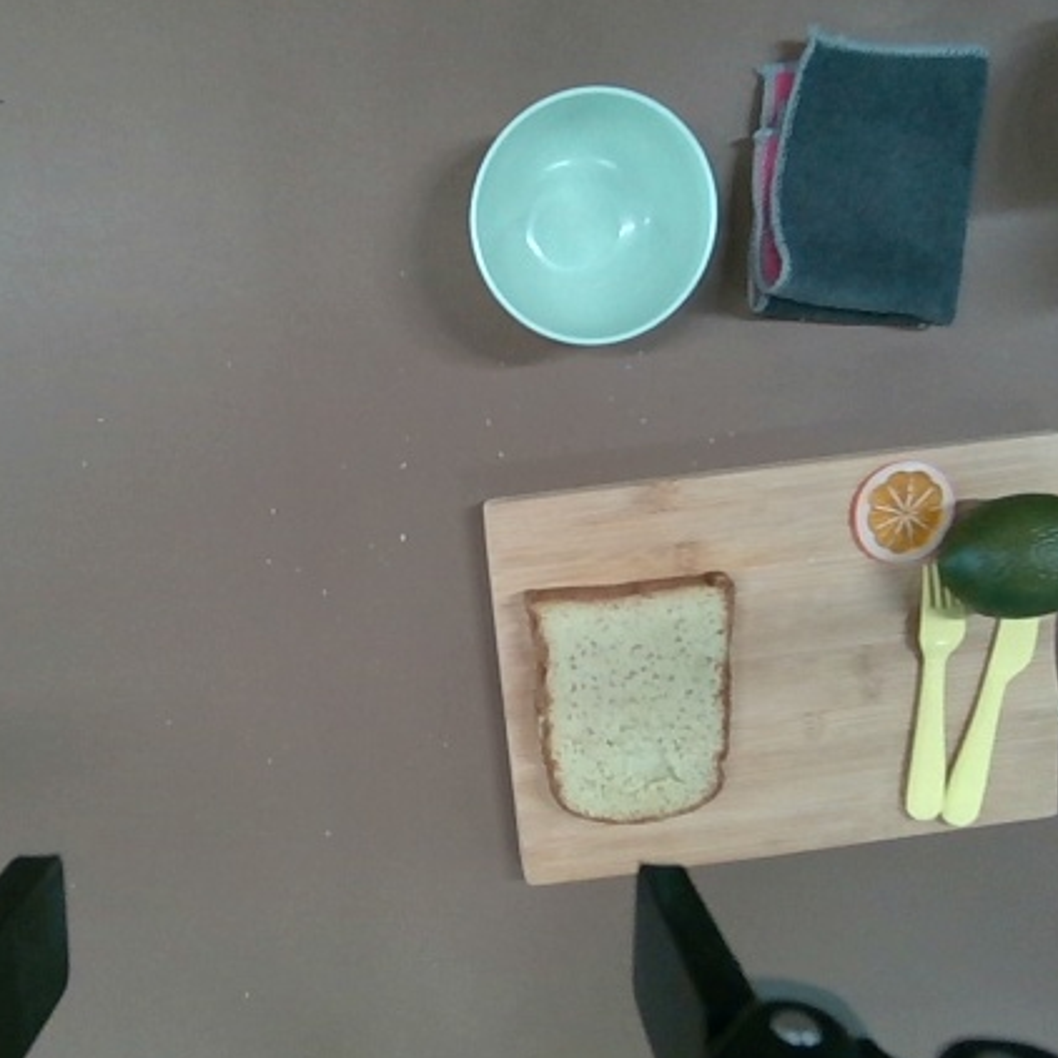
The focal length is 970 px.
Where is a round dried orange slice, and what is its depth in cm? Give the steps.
Position in the image: (903, 505)
Edges: (853, 511), (951, 511)
Size in pixels = 951 - 853 = 98 px
Physical size: about 5.5 cm
Depth = focal length * physical size / size in pixels = 970 * 5.5 / 98 = 54.4 cm
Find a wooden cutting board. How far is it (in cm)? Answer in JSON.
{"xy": [826, 655], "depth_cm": 55.9}
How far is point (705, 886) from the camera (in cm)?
60.2
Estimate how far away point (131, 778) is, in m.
0.58
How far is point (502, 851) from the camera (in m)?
0.59
